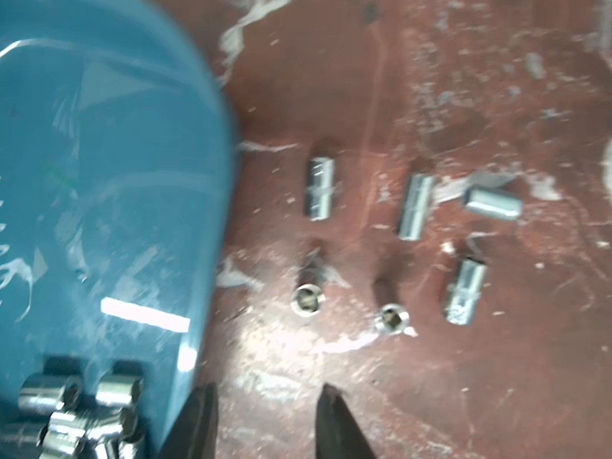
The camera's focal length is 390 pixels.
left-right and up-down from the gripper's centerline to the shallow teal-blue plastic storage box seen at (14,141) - Left by 12.9 cm / up by 1.6 cm
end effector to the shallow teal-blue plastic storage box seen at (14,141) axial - 12.4 cm
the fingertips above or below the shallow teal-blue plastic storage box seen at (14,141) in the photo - Below
